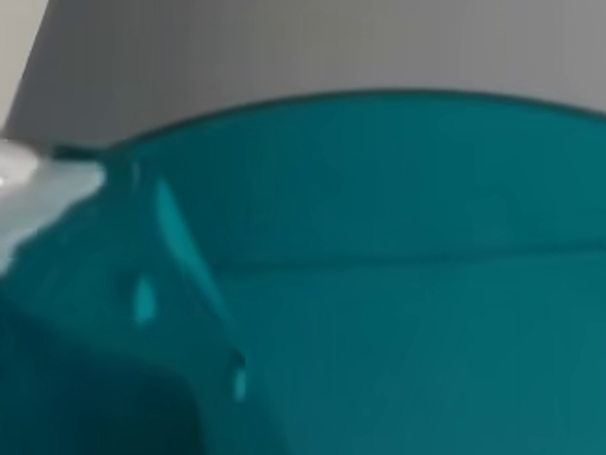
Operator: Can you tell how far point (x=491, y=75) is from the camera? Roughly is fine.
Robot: 52 cm, roughly.
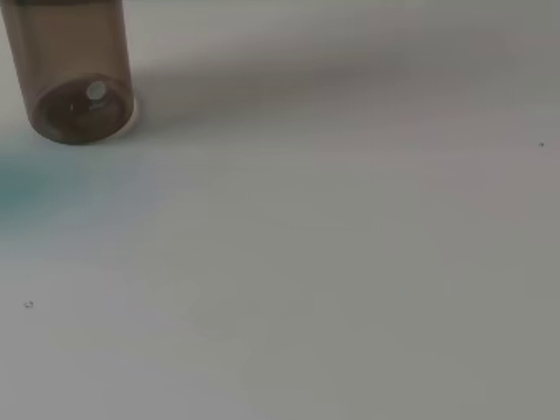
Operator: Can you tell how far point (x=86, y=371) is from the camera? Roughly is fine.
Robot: 46 cm, roughly.
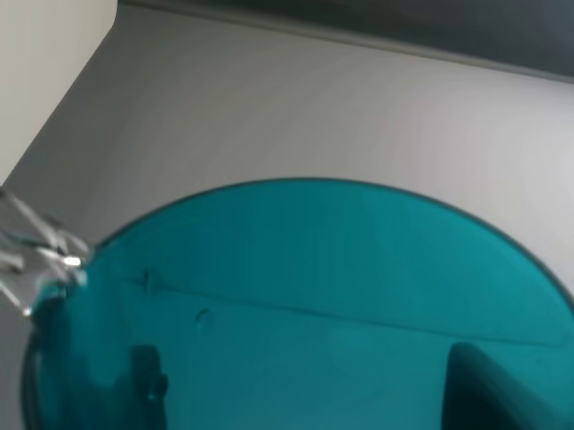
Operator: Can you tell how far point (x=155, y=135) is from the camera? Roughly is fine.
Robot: 59 cm, roughly.
